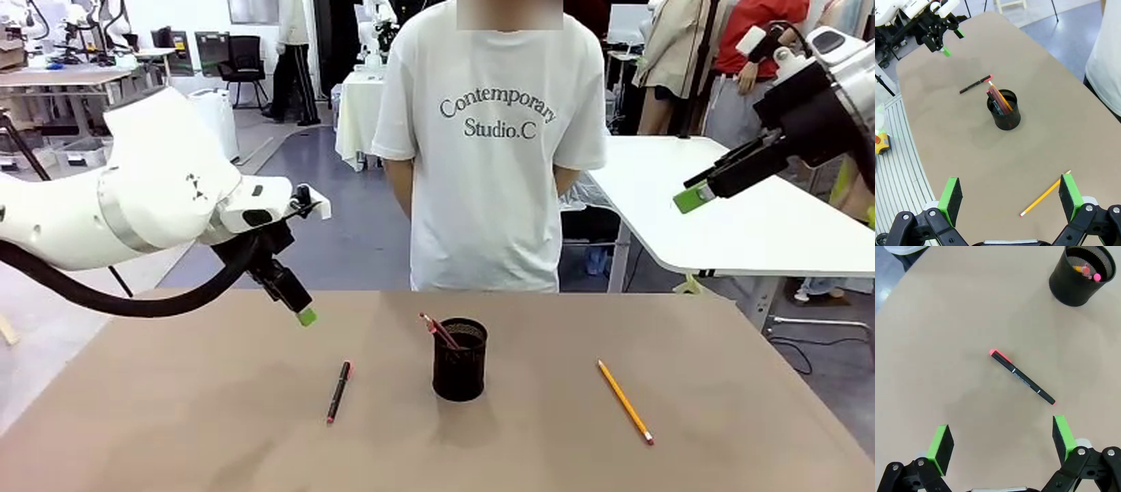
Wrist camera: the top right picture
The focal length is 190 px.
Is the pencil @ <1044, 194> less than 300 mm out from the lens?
no
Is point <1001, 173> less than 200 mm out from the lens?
no
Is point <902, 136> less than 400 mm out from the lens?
no
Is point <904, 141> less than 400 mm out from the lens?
no
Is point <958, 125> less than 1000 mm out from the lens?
yes
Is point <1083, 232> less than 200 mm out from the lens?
yes
